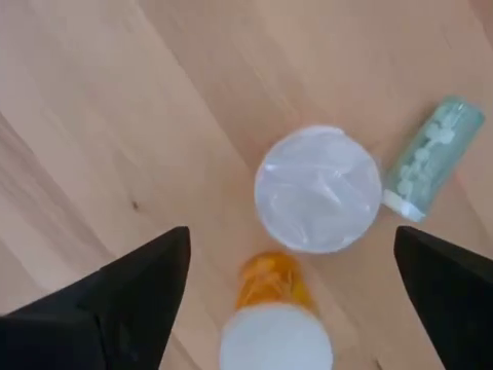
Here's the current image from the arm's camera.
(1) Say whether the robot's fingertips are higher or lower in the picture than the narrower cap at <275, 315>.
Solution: Higher.
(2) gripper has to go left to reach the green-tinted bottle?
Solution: No.
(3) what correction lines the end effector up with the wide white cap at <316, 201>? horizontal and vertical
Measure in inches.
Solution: 0.2 in right, then 0.3 in up.
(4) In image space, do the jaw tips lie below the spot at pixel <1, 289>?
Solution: No.
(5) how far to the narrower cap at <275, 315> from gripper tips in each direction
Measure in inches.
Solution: 0.3 in left, then 1.5 in down, then 0.3 in forward.
